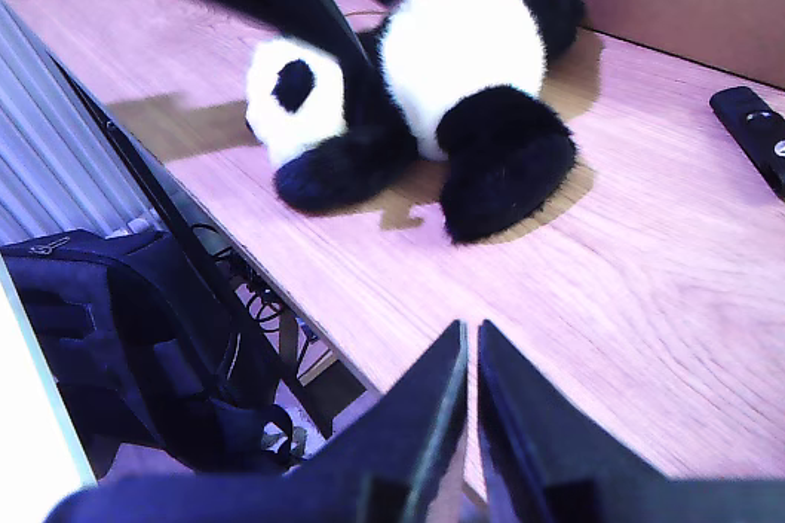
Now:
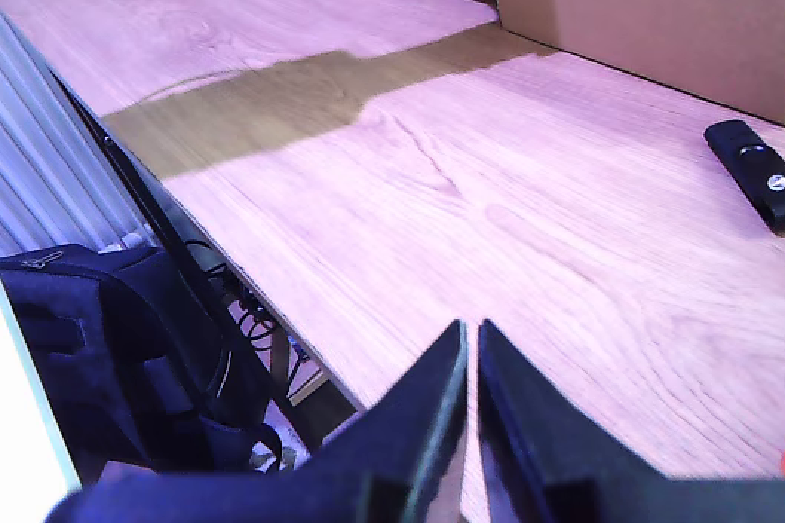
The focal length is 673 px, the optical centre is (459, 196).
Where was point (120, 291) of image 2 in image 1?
[128, 276]
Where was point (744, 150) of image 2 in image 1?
[750, 117]
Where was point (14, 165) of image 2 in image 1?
[18, 152]
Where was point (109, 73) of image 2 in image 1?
[107, 55]
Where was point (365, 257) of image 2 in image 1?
[368, 233]
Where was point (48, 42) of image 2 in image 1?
[46, 26]
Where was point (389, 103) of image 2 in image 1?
hidden
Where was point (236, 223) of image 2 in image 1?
[238, 202]
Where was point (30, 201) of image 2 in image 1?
[35, 188]
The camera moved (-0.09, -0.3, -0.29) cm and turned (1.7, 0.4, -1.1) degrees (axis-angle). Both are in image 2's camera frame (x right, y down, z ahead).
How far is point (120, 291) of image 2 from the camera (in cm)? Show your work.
In image 1: (128, 276)
Lens distortion: small
With the camera's turn undone = (128, 276) rotated by (-1.7, -0.4, 1.1) degrees = (119, 290)
Shift in x = 119 − 120 = -1 px, too small to triangulate
Depth ≈ 98.7 cm
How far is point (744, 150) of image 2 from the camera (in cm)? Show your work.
In image 1: (750, 117)
Lens distortion: small
With the camera's turn undone = (750, 117) rotated by (-1.7, -0.4, 1.1) degrees = (745, 143)
Shift in y = 143 − 150 = -7 px, too small to triangulate
Depth ≈ 29.6 cm
